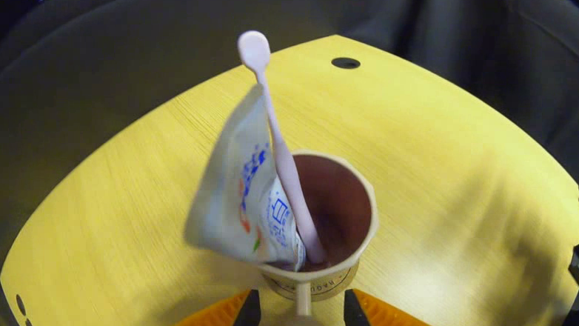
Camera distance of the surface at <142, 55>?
242mm

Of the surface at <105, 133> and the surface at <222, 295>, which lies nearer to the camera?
the surface at <222, 295>

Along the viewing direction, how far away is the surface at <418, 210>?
213mm

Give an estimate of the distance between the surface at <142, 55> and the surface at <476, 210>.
468mm

